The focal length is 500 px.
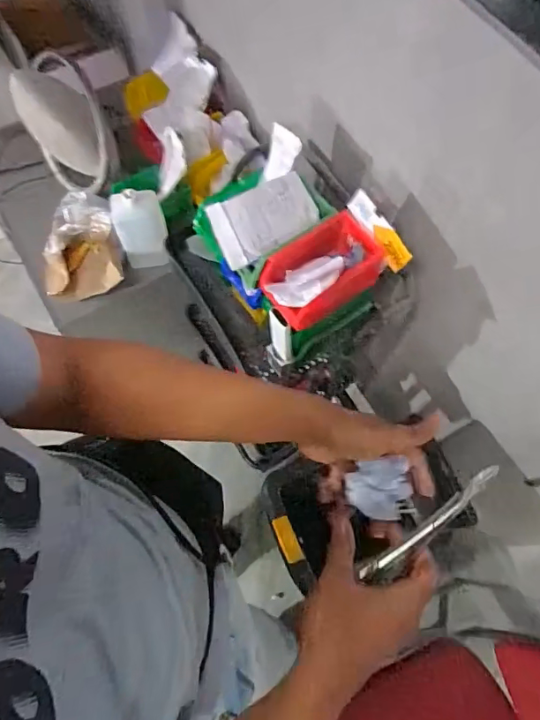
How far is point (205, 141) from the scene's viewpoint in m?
1.09

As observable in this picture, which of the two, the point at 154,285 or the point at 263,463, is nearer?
the point at 154,285

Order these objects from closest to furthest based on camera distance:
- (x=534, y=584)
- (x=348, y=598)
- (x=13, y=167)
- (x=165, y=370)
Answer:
(x=348, y=598) → (x=165, y=370) → (x=534, y=584) → (x=13, y=167)

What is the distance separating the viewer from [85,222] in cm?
103.3

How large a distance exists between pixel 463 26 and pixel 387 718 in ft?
4.41

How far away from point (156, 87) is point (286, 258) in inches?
28.14

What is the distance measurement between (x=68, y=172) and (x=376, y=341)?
0.79 m

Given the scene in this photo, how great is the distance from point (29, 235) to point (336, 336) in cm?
79.7

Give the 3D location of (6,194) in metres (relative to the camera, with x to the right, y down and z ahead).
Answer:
(-0.623, -0.391, 1.185)

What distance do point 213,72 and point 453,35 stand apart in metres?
0.60

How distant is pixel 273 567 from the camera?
1.42 metres

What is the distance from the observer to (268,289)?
0.76 metres

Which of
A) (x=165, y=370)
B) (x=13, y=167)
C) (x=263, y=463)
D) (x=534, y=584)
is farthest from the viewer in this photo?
(x=263, y=463)

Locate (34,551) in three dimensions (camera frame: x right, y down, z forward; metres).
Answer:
(-0.145, 0.118, 0.310)

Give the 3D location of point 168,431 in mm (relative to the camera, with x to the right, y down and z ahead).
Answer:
(-104, 74, 514)

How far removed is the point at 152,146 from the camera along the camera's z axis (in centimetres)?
124.7

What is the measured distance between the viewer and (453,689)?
1.14 m

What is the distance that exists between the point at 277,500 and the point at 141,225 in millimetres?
865

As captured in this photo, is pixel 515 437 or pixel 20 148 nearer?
pixel 515 437

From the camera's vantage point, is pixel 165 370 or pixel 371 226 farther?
pixel 371 226

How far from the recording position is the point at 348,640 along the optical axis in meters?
0.40

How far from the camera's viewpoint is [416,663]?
1.23m

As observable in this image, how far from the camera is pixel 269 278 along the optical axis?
0.78 metres
